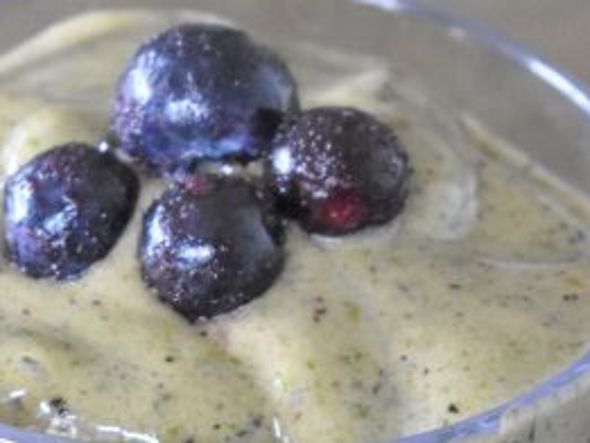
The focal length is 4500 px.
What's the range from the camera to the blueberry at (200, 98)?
Approximately 36.5 centimeters.
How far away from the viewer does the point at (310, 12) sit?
Approximately 40.8 centimeters.
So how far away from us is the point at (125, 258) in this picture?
Approximately 36.3 centimeters.
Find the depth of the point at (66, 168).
Approximately 36.3 centimeters.
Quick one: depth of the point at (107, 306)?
Approximately 36.1 centimeters.
